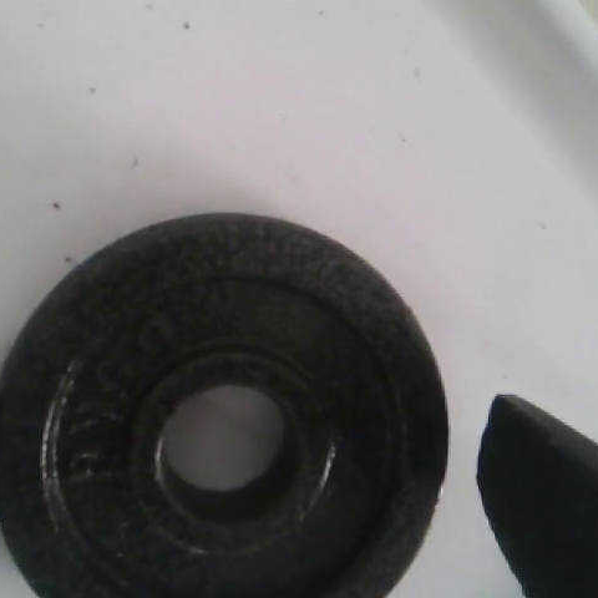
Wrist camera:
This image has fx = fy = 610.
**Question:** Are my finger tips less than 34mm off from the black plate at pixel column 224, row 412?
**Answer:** Yes

